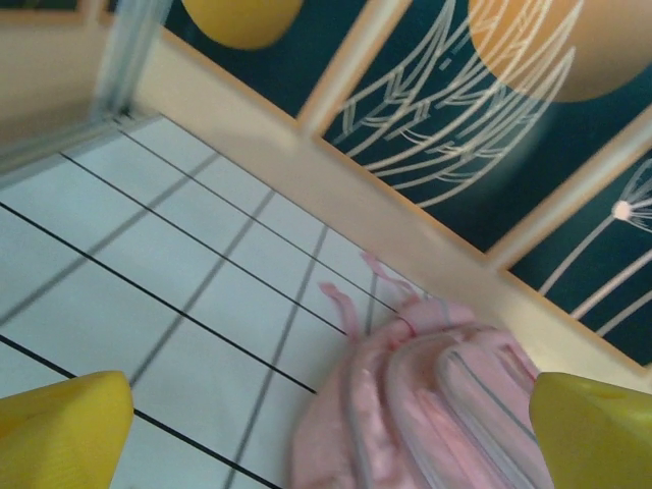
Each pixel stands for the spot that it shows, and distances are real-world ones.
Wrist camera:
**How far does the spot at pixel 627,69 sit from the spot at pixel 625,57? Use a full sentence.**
The direct distance between the spot at pixel 625,57 and the spot at pixel 627,69 works out to 1.4 centimeters.

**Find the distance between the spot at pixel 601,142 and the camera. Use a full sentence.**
Seen from the camera, the spot at pixel 601,142 lies at a depth of 50.9 centimeters.

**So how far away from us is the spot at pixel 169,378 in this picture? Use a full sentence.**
Relative to the camera, the spot at pixel 169,378 sits at a depth of 32.4 centimeters.

